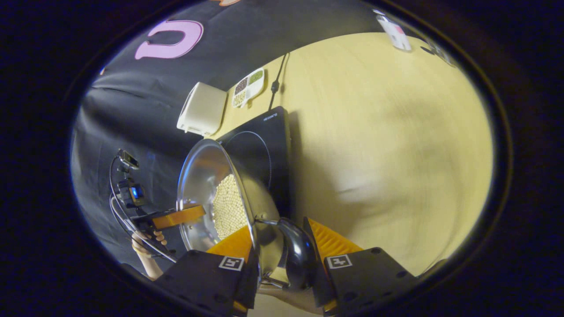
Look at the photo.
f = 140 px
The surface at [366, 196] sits 0.190 metres from the camera.
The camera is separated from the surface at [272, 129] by 0.263 metres.
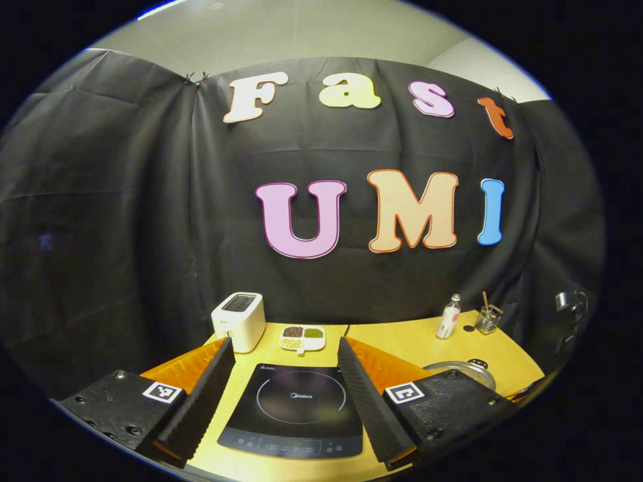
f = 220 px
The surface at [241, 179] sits 0.716 metres from the camera.
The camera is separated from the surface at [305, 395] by 0.357 metres.
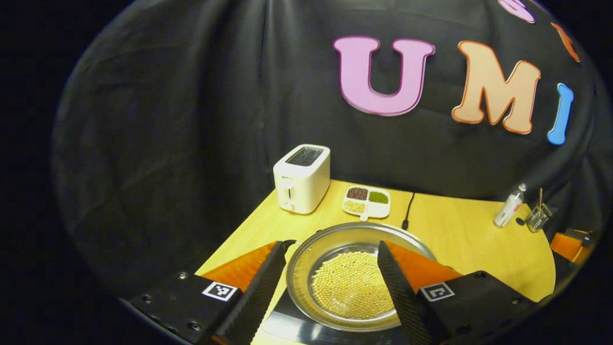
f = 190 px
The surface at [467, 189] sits 0.524 metres from the camera.
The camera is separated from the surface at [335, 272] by 0.330 metres.
